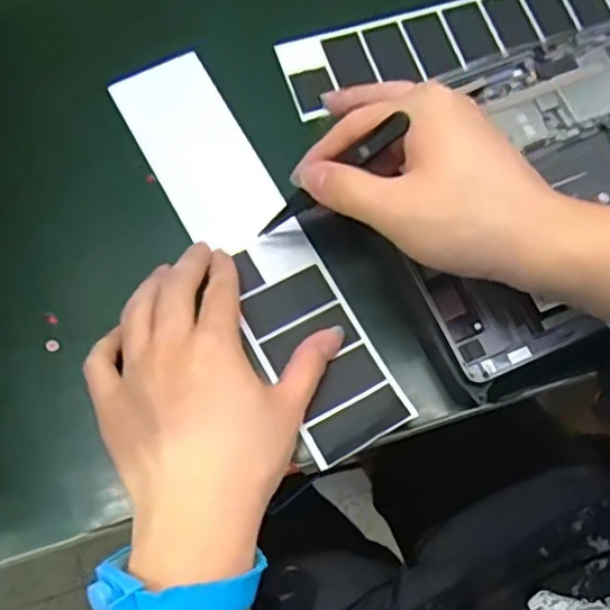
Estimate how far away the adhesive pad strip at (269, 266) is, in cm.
38.3
